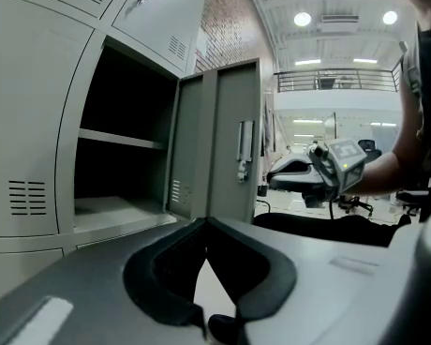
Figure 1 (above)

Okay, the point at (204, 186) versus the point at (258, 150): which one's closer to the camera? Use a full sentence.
Looking at the point at (204, 186) and the point at (258, 150), the camera sits closer to the point at (258, 150).
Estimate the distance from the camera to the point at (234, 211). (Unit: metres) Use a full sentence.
Measured from the camera, the point at (234, 211) is 0.325 m away.
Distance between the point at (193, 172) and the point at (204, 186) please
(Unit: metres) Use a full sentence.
The estimated distance from the point at (204, 186) to the point at (193, 172) is 0.052 m.
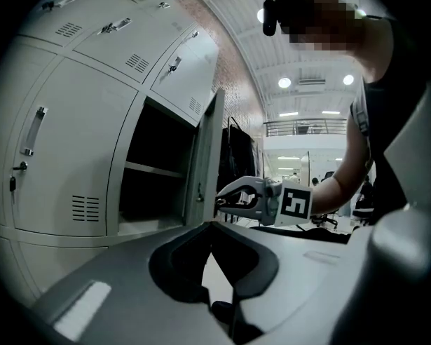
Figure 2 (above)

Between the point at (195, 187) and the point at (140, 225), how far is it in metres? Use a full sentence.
The vector from the point at (140, 225) to the point at (195, 187) has a length of 0.242 m.
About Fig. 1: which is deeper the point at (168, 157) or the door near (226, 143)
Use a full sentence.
Measured from the camera, the farther of the point at (168, 157) and the door near (226, 143) is the point at (168, 157).
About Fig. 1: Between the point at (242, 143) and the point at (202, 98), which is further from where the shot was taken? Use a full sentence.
Comparing the point at (242, 143) and the point at (202, 98), the more distant object is the point at (202, 98).
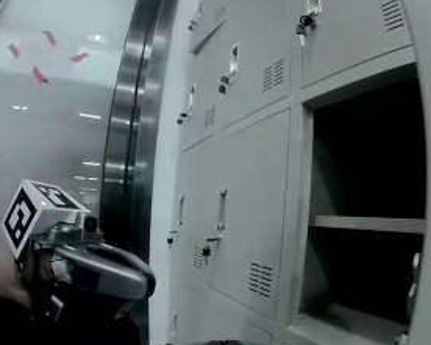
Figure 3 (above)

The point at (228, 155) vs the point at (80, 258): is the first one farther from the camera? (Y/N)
Y
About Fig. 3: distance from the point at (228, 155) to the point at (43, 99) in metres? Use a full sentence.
Between the point at (228, 155) and the point at (43, 99), the distance is 0.882 m.
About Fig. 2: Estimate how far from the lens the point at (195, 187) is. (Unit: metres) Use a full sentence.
Judging by eye, the point at (195, 187) is 0.338 m from the camera.
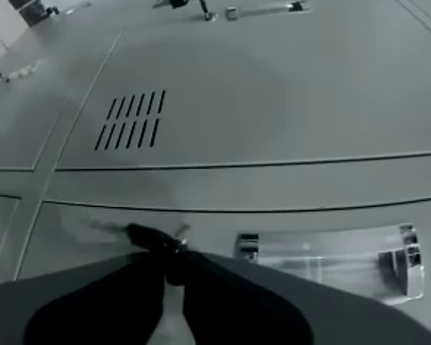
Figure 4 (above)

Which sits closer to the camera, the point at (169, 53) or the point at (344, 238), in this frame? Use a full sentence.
Of the point at (169, 53) and the point at (344, 238), nearest the camera position is the point at (344, 238).
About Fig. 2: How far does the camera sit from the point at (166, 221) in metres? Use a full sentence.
The point at (166, 221) has a depth from the camera of 0.397 m.
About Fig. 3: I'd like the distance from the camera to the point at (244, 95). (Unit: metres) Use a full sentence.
The point at (244, 95) appears at a camera distance of 0.642 m.
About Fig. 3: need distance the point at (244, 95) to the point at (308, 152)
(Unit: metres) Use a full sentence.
The Euclidean distance from the point at (244, 95) to the point at (308, 152) measures 0.282 m.
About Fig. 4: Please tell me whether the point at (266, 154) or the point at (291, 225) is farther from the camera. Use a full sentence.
Of the point at (266, 154) and the point at (291, 225), the one with the larger depth is the point at (266, 154).
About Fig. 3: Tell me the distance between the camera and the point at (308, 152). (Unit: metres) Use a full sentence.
The distance between the lens and the point at (308, 152) is 0.434 m.
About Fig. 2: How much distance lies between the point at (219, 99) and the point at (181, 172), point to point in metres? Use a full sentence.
A straight line from the point at (219, 99) to the point at (181, 172) would be 0.346 m long.
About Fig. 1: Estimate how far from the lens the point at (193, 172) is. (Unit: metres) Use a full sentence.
The point at (193, 172) appears at a camera distance of 0.377 m.
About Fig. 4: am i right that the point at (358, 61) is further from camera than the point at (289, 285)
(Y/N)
Y
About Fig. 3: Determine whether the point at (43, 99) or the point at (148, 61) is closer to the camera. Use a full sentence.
For the point at (43, 99) versus the point at (148, 61), closer to the camera is the point at (43, 99).
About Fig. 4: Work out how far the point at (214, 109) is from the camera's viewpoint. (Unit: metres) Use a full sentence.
The range from the camera to the point at (214, 109) is 0.192 m.
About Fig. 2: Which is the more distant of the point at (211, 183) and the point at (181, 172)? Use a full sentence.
Of the point at (211, 183) and the point at (181, 172), the one farther from the camera is the point at (181, 172).
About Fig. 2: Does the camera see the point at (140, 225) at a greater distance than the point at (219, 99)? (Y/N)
Y
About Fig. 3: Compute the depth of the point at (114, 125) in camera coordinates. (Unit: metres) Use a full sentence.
The point at (114, 125) appears at a camera distance of 1.017 m.
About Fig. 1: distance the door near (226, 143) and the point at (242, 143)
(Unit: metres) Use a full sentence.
From the door near (226, 143) to the point at (242, 143) it is 0.046 m.
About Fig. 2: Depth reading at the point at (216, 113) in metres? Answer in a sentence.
The distance between the camera and the point at (216, 113) comes out to 0.258 m.
